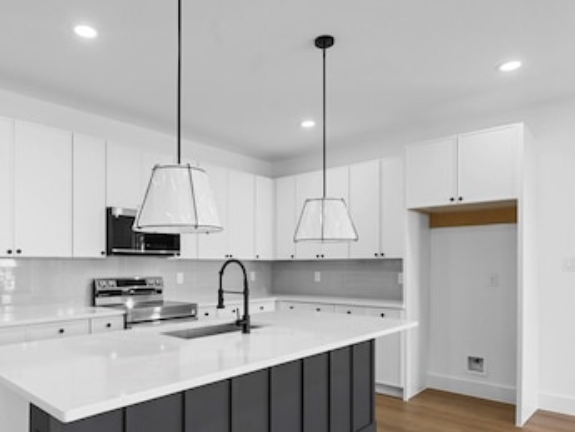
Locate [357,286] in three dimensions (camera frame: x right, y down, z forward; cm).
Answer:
(79, 84, 532)

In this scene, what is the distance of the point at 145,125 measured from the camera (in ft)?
15.5

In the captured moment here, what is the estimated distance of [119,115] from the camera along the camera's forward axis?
4.39 meters

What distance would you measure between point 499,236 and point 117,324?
359 centimetres

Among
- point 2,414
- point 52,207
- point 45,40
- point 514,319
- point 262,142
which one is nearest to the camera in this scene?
point 2,414

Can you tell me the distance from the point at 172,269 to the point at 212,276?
612mm

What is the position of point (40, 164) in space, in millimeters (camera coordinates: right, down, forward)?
(-1968, -397, 3536)

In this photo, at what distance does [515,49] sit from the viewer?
10.9ft

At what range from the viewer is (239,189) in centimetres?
534

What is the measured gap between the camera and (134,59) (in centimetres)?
323

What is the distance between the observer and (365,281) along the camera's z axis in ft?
17.2

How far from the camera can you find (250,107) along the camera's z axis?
428cm

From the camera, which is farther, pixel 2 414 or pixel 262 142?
pixel 262 142

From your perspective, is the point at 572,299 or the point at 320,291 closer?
the point at 572,299

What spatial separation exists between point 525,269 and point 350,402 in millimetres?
1941

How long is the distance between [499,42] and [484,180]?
4.10ft

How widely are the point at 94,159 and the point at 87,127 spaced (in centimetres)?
54

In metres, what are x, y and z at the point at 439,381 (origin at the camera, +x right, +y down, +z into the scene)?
(1.56, 1.73, 4.68)

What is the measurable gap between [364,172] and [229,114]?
1.57 meters

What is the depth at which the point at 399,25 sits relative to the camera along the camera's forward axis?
2952mm

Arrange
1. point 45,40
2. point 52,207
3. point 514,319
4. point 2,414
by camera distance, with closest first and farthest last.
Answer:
point 2,414
point 45,40
point 52,207
point 514,319

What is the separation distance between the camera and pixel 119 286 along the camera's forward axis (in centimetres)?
429

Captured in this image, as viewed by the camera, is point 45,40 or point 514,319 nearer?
point 45,40
